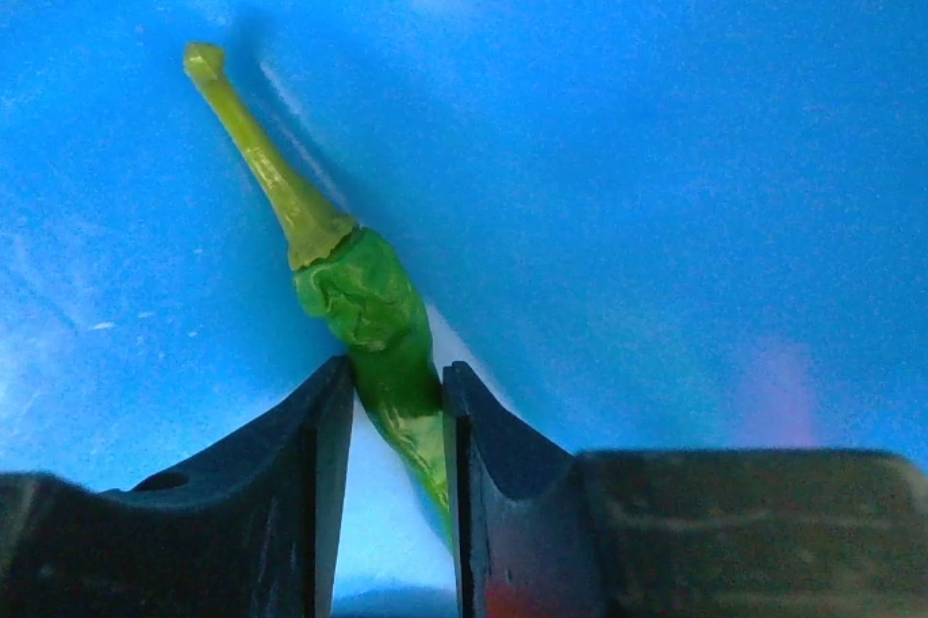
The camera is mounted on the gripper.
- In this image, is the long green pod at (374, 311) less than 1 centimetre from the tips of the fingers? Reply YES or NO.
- NO
